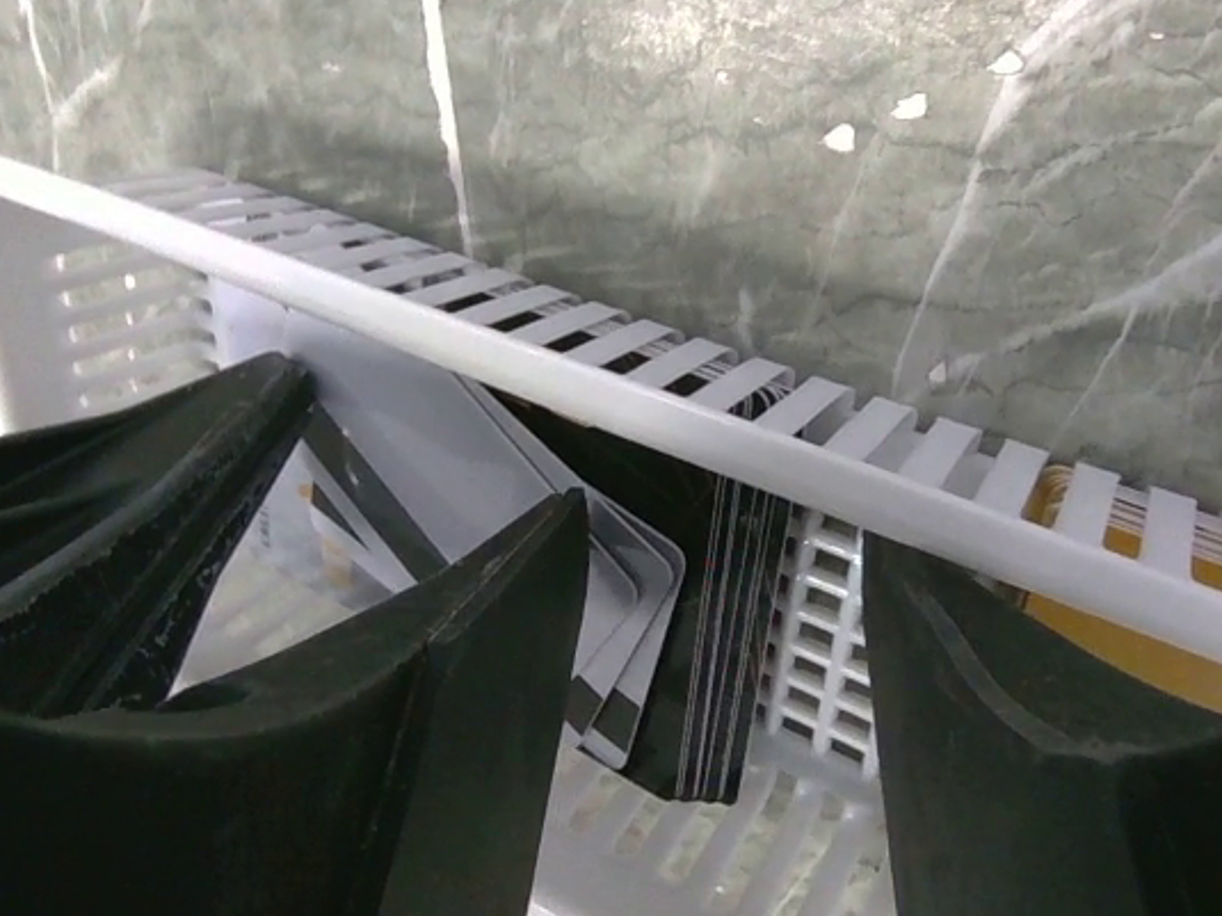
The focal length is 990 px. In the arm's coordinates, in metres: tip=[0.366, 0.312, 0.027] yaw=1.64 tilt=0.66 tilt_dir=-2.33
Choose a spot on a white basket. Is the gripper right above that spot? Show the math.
White basket: pixel (71, 261)
Going straight down, the gripper lands at: (728, 509)
Offset right in the picture ≈ -0.128 m
Offset up in the picture ≈ 0.028 m
Picture right, in the arm's axes = (cos(yaw), sin(yaw)) = (cos(1.64), sin(1.64)) = (-0.069, 0.998)
Picture up, in the arm's axes = (-sin(yaw), cos(yaw)) = (-0.998, -0.069)
Move = offset right * picture right + offset up * picture up = -0.128 * (-0.069, 0.998) + 0.028 * (-0.998, -0.069) = (-0.019, -0.130) m
Target = tip + move = (0.366, 0.312) + (-0.019, -0.130) = (0.347, 0.182) m
Length of the move = sqrt((-0.019)^2 + (-0.130)^2) = 0.131 m
Lined up (within 0.02 m)? 0.131 >= 0.02, so no
